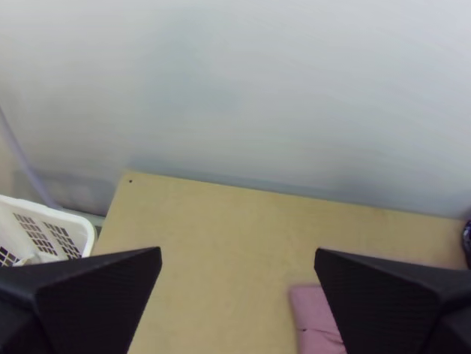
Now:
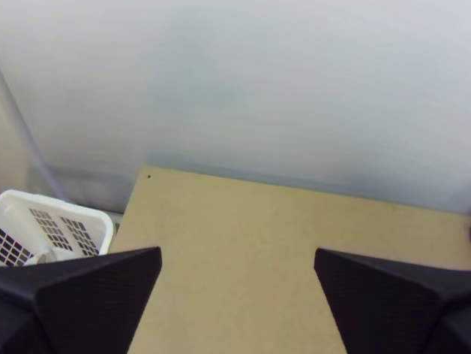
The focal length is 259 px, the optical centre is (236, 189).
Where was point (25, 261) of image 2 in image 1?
[10, 265]
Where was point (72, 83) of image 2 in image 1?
[54, 85]
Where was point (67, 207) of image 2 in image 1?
[49, 213]
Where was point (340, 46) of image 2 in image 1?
[327, 47]
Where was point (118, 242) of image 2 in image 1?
[100, 248]
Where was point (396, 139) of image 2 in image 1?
[385, 143]
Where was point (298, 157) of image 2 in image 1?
[284, 161]
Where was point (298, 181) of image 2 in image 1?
[285, 185]
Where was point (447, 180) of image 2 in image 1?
[438, 184]
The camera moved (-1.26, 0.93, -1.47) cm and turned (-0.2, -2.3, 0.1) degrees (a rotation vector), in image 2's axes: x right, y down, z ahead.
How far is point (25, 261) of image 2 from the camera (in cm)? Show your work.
Same point in image 1: (10, 265)
Lens distortion: too large to triangulate
Depth ~ 56.3 cm
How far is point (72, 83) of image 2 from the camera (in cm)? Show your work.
Same point in image 1: (54, 85)
Lens distortion: too large to triangulate
Depth ~ 43.8 cm
